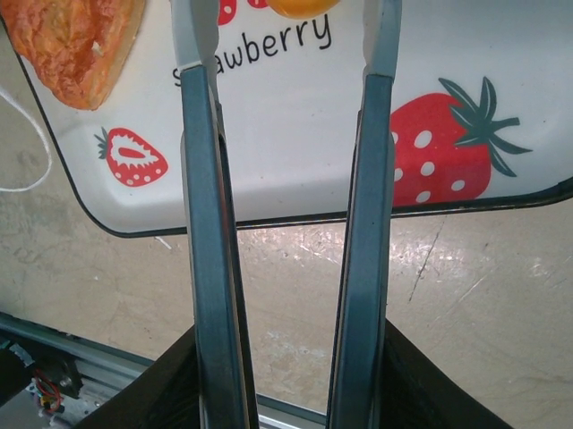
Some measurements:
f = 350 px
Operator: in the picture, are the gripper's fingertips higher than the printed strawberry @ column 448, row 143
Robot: no
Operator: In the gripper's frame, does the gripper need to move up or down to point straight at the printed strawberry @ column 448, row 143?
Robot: up
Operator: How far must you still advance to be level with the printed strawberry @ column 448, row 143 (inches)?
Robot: 4.2
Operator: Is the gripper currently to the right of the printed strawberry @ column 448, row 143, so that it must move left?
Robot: no
